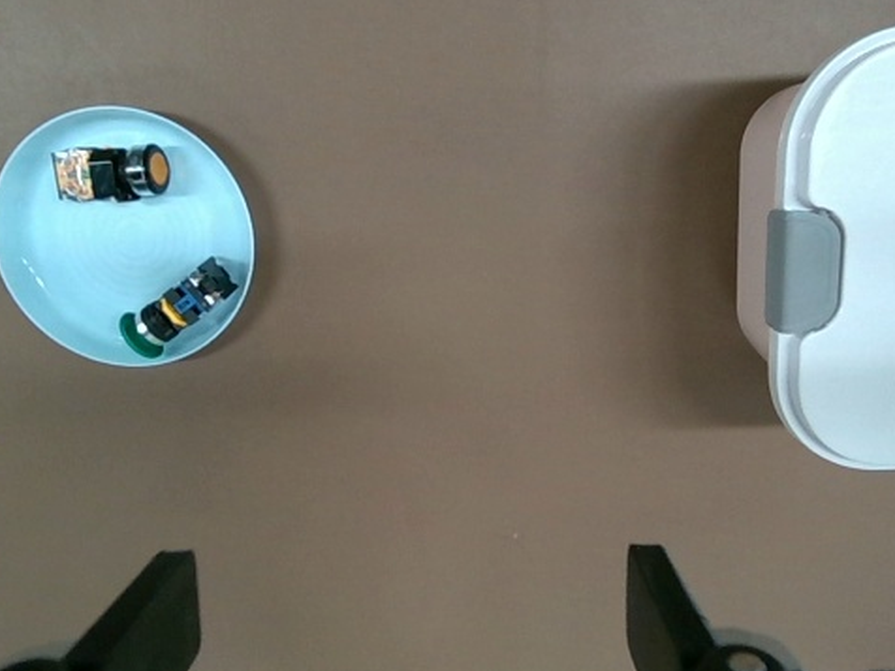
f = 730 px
The estimated width of the light blue plate seen at (x=78, y=264) is 186 millimeters.
